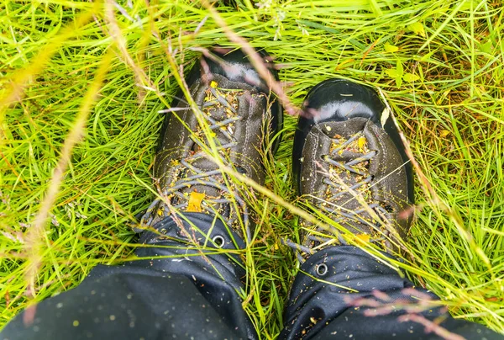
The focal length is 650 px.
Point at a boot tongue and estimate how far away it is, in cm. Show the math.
Position in the image: (343, 136)
Edge pixels: (336, 121), (355, 157)
Apparent size = √((355 - 336)² + (157 - 121)²) = 41 px
True size ≈ 3.8 cm
Depth = focal length × true size / apparent size = 650 × 3.8 / 41 = 60.2 cm
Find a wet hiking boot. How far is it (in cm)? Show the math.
Position in the image: (230, 134)
Edge pixels: (180, 223), (245, 56)
Apparent size = √((245 - 180)² + (223 - 56)²) = 179 px
True size ≈ 16.8 cm
Depth = focal length × true size / apparent size = 650 × 16.8 / 179 = 61.0 cm
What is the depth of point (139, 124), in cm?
62.3
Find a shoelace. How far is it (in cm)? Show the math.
Position in the image: (200, 174)
Edge pixels: (185, 208), (230, 90)
Apparent size = √((230 - 185)² + (208 - 90)²) = 126 px
True size ≈ 11.6 cm
Depth = focal length × true size / apparent size = 650 × 11.6 / 126 = 59.8 cm
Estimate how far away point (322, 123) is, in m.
0.609
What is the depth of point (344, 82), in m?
0.604
